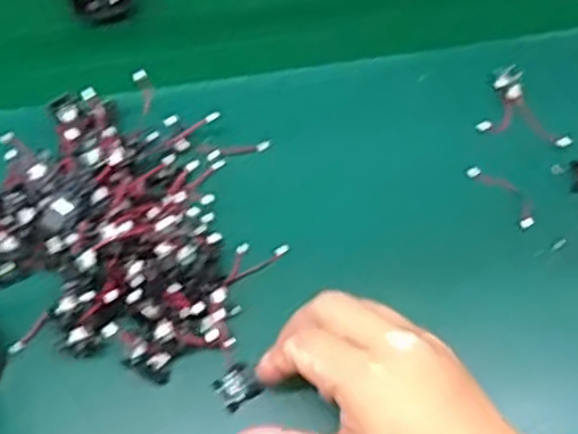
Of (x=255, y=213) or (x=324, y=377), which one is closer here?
(x=324, y=377)

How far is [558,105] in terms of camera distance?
537 millimetres

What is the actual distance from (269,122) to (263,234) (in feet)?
0.26

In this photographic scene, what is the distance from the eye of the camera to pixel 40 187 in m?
0.50

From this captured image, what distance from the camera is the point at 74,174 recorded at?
48.7cm

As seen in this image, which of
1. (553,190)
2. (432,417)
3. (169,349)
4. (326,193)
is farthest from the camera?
(326,193)

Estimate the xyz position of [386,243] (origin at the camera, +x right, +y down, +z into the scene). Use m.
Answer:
(0.068, 0.019, 0.576)

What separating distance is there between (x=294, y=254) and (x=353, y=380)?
0.21 metres

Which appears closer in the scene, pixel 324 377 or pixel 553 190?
pixel 324 377

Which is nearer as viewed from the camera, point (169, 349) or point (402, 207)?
point (169, 349)

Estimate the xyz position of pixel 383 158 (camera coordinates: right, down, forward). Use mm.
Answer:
(66, -41, 573)

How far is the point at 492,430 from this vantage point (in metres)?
0.38

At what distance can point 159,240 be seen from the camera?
18.70 inches

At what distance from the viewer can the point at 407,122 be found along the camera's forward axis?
564 mm

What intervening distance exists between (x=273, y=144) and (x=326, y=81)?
0.188 ft

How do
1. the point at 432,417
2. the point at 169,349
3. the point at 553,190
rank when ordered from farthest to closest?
the point at 553,190 > the point at 169,349 > the point at 432,417

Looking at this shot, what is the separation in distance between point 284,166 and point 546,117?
7.12 inches

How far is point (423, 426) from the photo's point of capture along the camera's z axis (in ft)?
1.24

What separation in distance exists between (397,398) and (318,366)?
0.134 feet

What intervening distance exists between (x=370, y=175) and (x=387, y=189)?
0.01 m

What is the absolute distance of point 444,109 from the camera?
1.818 feet

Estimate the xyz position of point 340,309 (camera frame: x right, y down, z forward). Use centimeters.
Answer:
(2.7, 4.8, 42.5)

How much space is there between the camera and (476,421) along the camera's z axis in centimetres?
38.2
